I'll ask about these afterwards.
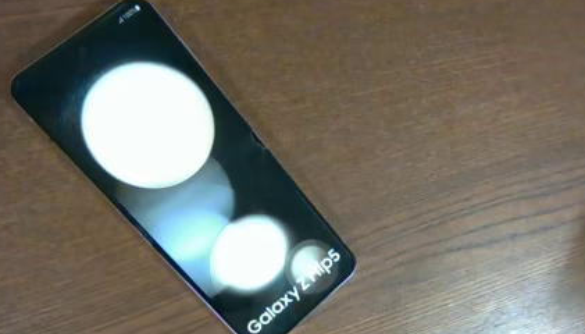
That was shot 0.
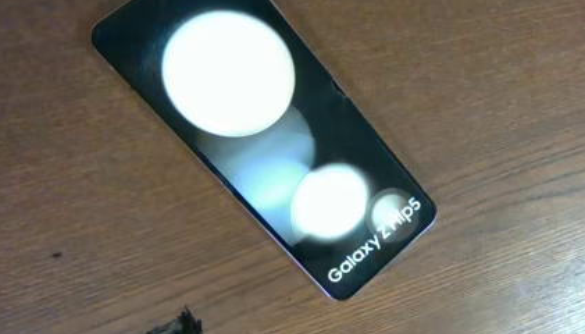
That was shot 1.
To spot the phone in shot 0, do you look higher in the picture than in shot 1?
no
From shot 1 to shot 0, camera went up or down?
up
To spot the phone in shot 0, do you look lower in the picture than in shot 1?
yes
